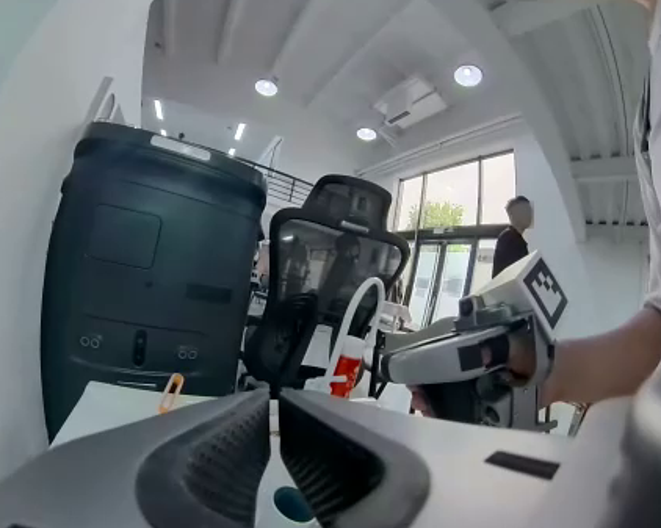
the depth at the spot at (323, 343)?
1. 0.53 metres
2. 1.81 metres
3. 1.21 metres
4. 0.80 metres
4. 0.80 metres
How far back from the lens is the spot at (284, 180)?
1. 3.75 metres
2. 5.78 metres
2. 5.78 metres
Find the distance between the spot at (309, 97) and the camera.
1. 5.06 metres
2. 2.51 metres
3. 1.25 metres
4. 10.20 metres
1. 5.06 metres
Of the spot at (337, 403) and the spot at (465, 168), which has the smaller depth?
1. the spot at (337, 403)
2. the spot at (465, 168)
1. the spot at (337, 403)
distance the spot at (309, 97) and the spot at (315, 72)
1. 0.21 metres
2. 0.74 metres
3. 0.39 metres
2. 0.74 metres
